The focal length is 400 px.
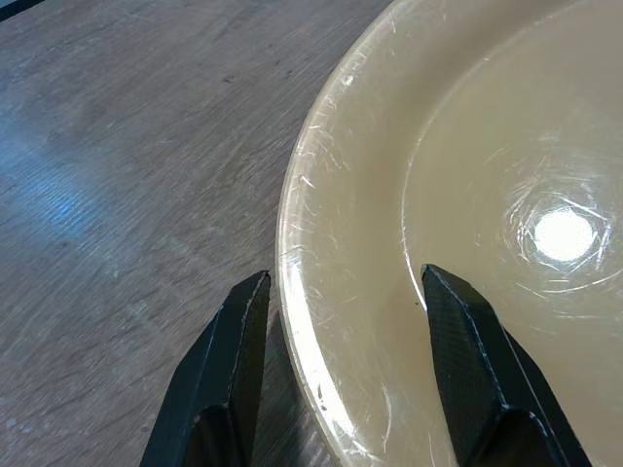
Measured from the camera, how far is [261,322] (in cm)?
8.8

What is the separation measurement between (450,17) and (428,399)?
112 millimetres

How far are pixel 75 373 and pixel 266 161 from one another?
0.315 feet

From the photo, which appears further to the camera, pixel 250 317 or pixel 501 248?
pixel 501 248

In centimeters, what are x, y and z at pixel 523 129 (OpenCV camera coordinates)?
(6.3, -3.1, 12.0)

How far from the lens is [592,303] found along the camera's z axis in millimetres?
98

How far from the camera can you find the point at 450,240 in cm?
11.4

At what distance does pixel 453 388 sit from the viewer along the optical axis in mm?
82

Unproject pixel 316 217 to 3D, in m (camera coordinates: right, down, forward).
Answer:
(0.001, -0.004, 0.107)

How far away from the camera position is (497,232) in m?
0.11

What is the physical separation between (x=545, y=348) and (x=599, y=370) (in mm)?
13

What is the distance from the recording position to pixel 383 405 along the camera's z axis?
0.09 meters

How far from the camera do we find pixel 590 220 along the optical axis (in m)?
0.11

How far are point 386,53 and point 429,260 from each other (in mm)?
64

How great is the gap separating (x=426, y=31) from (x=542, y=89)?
4.0 centimetres

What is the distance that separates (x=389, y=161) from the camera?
12.1 cm

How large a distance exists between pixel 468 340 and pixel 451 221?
0.05 meters

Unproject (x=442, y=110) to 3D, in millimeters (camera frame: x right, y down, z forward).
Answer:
(41, -40, 129)

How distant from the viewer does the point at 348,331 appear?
0.314 feet

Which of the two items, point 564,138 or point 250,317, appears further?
point 564,138
